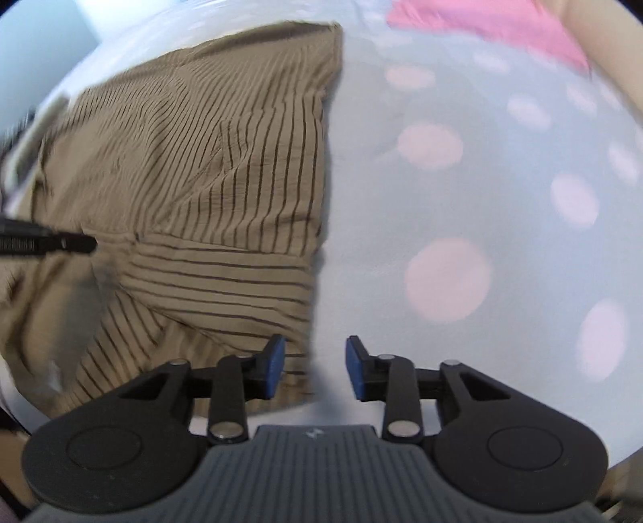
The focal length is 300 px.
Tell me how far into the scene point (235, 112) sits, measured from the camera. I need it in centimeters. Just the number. 32.4
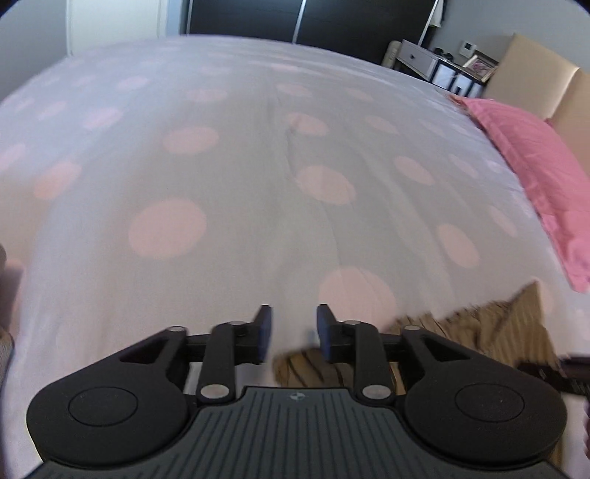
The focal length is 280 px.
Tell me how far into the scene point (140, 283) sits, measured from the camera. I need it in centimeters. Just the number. 18.4
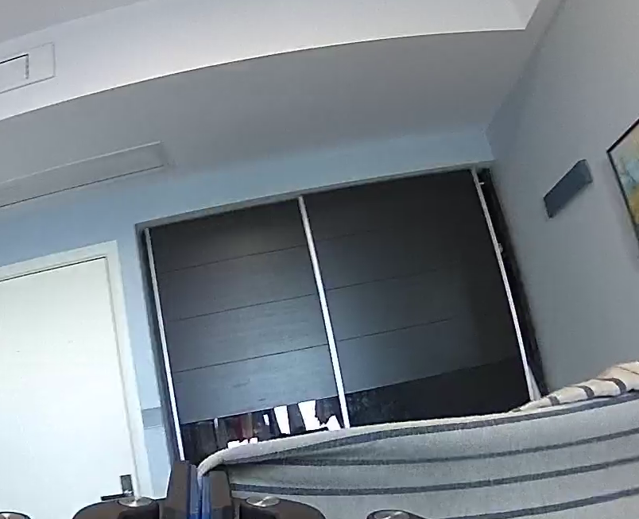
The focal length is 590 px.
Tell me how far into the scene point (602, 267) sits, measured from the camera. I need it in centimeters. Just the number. 212.2
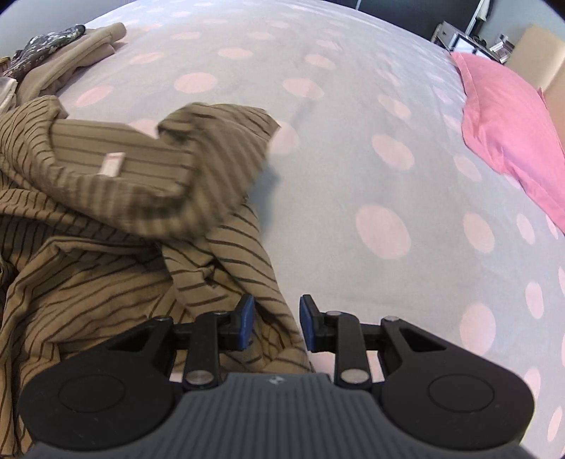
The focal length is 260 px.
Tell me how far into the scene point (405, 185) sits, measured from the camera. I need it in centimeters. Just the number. 32.2
